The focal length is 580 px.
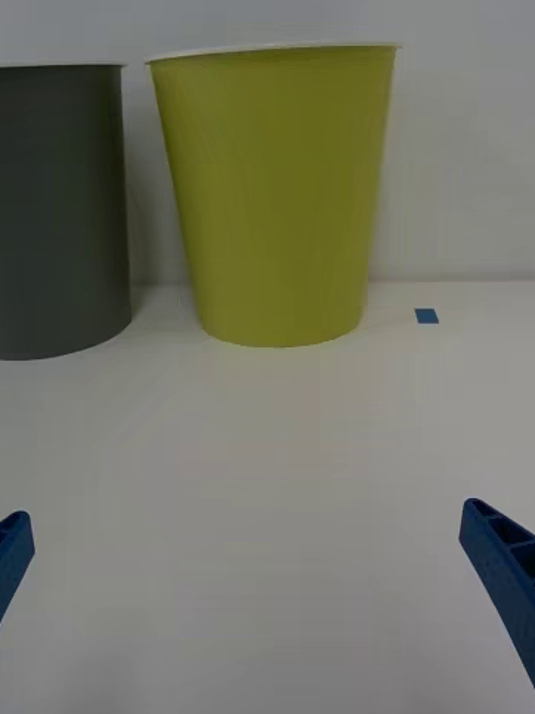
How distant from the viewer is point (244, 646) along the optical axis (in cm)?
23.6

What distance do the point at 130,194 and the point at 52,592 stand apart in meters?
0.46

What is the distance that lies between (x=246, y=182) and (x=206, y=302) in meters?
0.12

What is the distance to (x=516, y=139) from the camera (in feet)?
1.89

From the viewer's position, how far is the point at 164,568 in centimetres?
27.5

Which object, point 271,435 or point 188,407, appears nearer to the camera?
point 271,435

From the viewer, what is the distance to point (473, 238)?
62.7cm

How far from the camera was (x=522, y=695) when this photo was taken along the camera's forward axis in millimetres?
215

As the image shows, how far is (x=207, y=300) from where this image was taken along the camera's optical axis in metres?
0.51

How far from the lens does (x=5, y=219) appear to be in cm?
43.0

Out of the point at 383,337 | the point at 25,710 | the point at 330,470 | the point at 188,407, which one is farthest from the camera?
the point at 383,337

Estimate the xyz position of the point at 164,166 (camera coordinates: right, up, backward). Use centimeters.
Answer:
(-10.8, 20.0, -60.3)

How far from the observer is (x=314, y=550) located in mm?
283

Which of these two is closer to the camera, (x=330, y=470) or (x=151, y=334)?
(x=330, y=470)

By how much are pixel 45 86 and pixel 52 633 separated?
13.80 inches

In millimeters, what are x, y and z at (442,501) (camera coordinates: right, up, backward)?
(93, -77, -313)

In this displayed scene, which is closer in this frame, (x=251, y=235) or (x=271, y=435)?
(x=271, y=435)

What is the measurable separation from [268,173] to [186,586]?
29.3 cm

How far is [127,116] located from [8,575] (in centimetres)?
53.6

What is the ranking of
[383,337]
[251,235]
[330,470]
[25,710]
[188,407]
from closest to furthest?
[25,710] → [330,470] → [188,407] → [251,235] → [383,337]

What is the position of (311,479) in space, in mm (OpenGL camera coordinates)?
(25, -70, -333)

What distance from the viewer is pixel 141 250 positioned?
65.4 cm

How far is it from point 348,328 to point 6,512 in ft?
1.05
